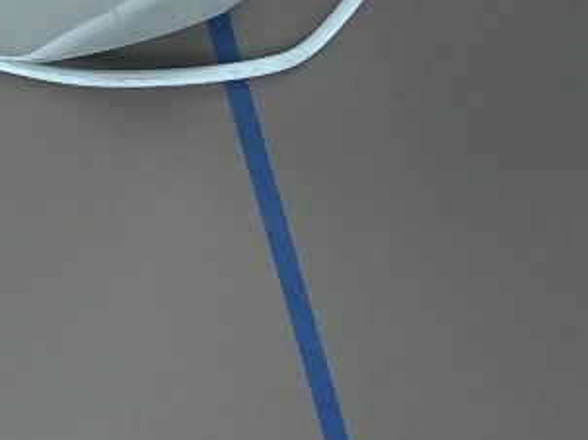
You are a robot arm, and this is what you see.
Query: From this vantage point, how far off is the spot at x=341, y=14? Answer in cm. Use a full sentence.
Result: From where the picture was taken, the spot at x=341, y=14 is about 38.8 cm away.
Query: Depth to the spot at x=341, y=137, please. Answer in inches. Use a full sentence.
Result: The z-distance from the camera to the spot at x=341, y=137 is 15.6 in.
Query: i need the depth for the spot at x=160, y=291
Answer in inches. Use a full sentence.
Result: The spot at x=160, y=291 sits 15.5 in from the camera.
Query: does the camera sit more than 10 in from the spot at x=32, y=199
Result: yes
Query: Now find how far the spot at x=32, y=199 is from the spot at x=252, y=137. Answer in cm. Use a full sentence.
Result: The distance of the spot at x=252, y=137 from the spot at x=32, y=199 is about 10.0 cm.
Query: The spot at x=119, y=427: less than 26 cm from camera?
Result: no
